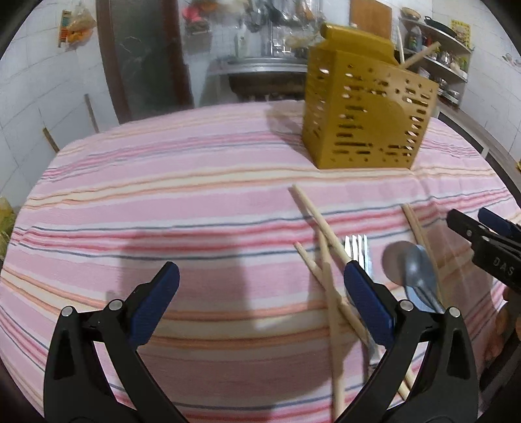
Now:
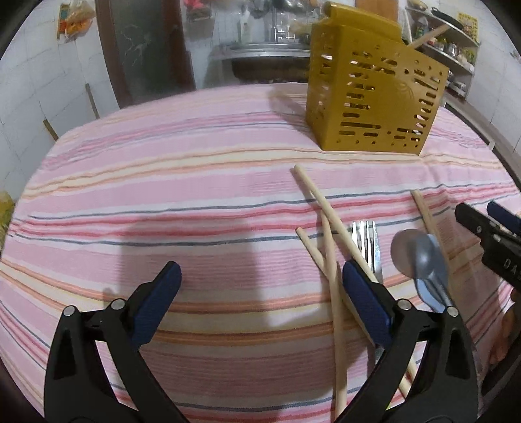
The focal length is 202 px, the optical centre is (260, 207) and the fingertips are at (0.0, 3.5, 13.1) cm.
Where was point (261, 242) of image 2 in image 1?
[261, 256]
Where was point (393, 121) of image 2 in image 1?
[385, 138]
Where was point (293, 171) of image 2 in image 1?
[290, 189]
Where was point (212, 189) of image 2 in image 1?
[215, 207]
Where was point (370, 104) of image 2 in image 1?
[362, 124]
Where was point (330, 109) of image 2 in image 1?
[325, 129]
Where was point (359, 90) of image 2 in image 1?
[351, 112]
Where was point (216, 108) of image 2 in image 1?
[216, 128]
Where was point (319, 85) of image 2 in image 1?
[315, 105]
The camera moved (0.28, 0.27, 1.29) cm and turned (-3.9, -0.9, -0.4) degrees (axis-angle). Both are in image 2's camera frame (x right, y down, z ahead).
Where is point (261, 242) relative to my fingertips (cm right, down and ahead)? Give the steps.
In image 1: (261, 256)
Lens distortion: small
Corrected for the turn = (261, 256) rotated by (3.9, 0.9, 0.4) degrees = (264, 242)
Parallax in x = 264 - 261 = 3 px, too small to triangulate
Depth: about 13.1 cm
Right of the camera = (x - centre x) * depth / focal length = (261 - 260) * 13.1 / 202 = 0.1 cm
Down from the camera = (y - centre y) * depth / focal length = (242 - 207) * 13.1 / 202 = 2.3 cm
Offset = (right, down, depth) - fingertips = (0.1, 2.3, 13.1) - (0.0, 3.5, 13.1) = (0.1, -1.2, 0.0) cm
Would closing now pinch that exact spot? maybe
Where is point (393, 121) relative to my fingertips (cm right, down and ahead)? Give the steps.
In image 1: (385, 138)
Lens distortion: too large to triangulate
Depth: about 16.5 cm
Right of the camera: about 14.2 cm
Down from the camera: about -9.1 cm
Offset = (right, down, depth) - fingertips = (14.2, -9.1, 16.5) - (0.0, 3.5, 13.1) = (14.2, -12.6, 3.4) cm
Would closing now pinch that exact spot? no
